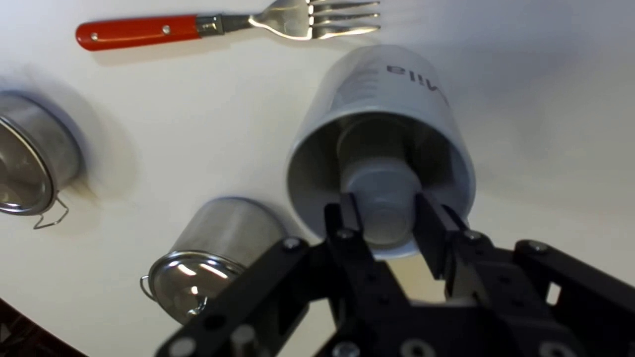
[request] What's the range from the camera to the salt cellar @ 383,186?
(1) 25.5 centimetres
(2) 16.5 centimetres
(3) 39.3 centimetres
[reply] (2)
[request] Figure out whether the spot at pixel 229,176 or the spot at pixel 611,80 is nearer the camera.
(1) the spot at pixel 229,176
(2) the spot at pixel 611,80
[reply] (2)
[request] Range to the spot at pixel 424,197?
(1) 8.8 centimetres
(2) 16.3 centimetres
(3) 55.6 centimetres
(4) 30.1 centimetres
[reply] (2)
